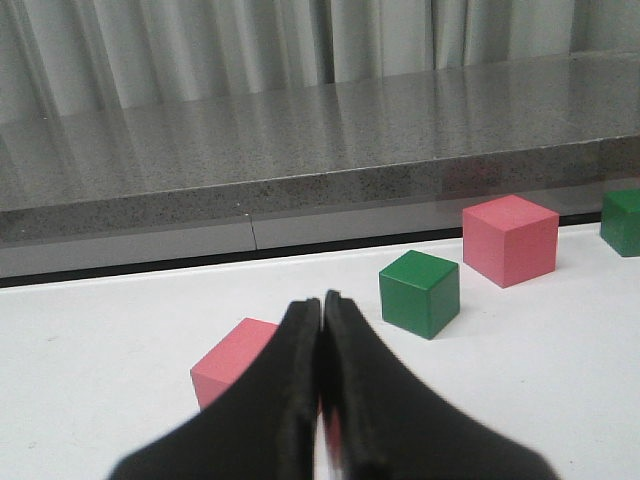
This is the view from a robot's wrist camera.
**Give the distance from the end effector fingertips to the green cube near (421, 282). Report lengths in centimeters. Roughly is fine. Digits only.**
29

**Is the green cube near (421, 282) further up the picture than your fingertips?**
yes

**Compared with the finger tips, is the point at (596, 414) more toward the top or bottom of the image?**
bottom

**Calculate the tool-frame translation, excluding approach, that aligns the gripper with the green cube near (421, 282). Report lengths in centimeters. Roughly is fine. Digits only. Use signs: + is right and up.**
8, -11

